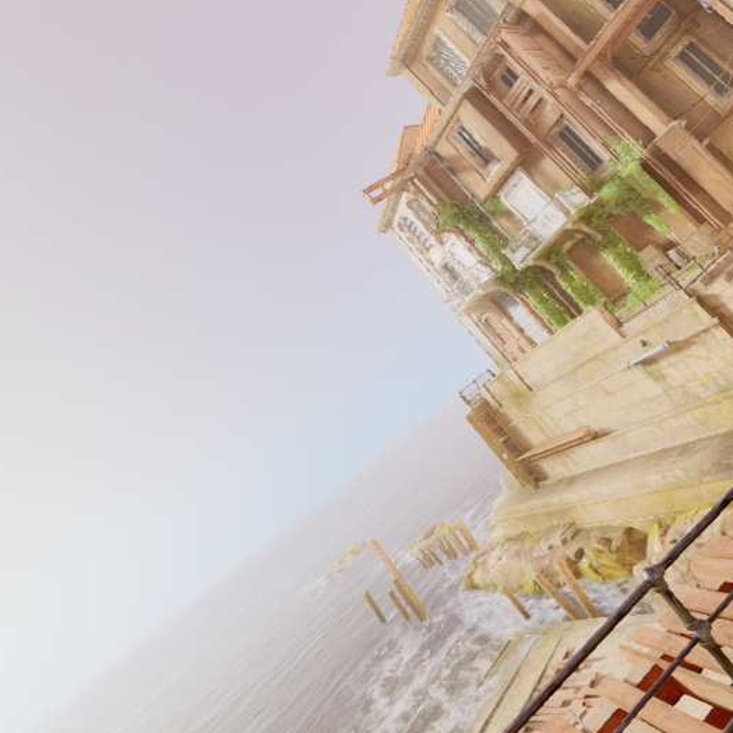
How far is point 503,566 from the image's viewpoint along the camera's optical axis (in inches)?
882

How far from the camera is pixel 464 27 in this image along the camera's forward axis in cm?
2108

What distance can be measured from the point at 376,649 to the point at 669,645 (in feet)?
101

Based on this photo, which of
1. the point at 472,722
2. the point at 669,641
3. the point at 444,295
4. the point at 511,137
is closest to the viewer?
the point at 669,641

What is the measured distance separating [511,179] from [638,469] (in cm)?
1417

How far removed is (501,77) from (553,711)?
24.6 meters

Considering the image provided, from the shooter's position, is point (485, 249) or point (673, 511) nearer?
point (673, 511)

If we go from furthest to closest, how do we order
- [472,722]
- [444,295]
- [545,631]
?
[444,295]
[545,631]
[472,722]

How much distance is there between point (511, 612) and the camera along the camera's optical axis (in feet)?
69.5

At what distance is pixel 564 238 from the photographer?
70.8 feet

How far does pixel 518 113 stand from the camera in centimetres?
2108

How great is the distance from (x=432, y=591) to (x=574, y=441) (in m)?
18.0

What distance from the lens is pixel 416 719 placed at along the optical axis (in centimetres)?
1771

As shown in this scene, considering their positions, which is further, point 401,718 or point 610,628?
point 401,718

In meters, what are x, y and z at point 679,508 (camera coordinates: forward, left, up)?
(15.51, -10.46, -4.83)

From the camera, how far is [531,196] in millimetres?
22099

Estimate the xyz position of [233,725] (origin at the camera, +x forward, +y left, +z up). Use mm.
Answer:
(34368, 10705, -28912)

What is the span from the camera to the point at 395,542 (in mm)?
54830

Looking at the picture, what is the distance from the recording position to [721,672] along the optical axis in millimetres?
2842

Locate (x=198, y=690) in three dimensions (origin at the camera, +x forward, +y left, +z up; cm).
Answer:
(5547, 2185, -4222)

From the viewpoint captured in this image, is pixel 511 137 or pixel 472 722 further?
pixel 511 137

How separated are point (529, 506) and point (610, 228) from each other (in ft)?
43.0

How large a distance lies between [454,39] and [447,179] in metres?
6.01
